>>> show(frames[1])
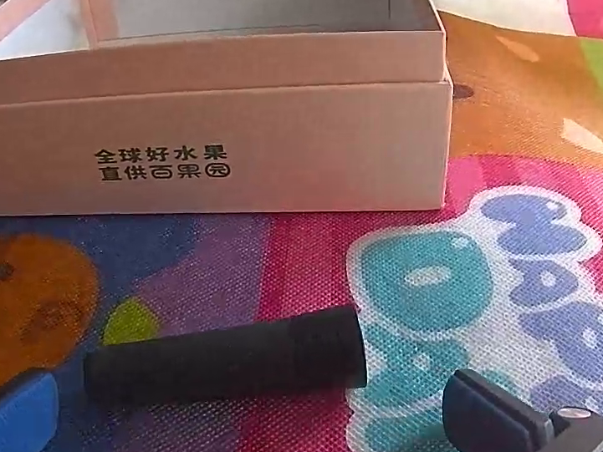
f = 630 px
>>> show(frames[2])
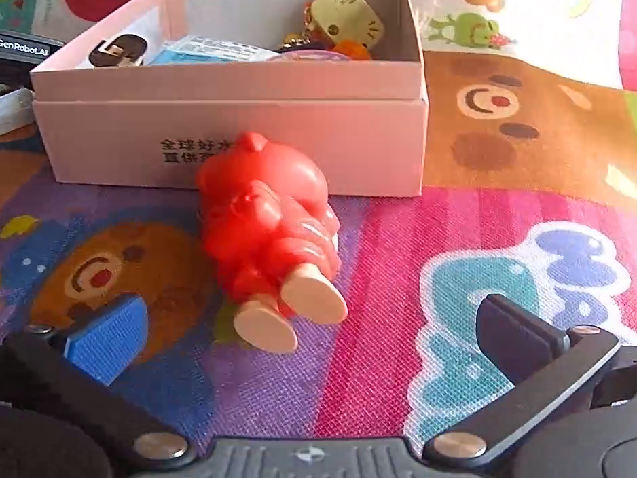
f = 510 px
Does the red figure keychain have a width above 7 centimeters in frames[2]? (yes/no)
no
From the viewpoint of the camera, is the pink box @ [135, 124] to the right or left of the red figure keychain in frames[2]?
left
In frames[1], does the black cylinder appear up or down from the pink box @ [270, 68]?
down
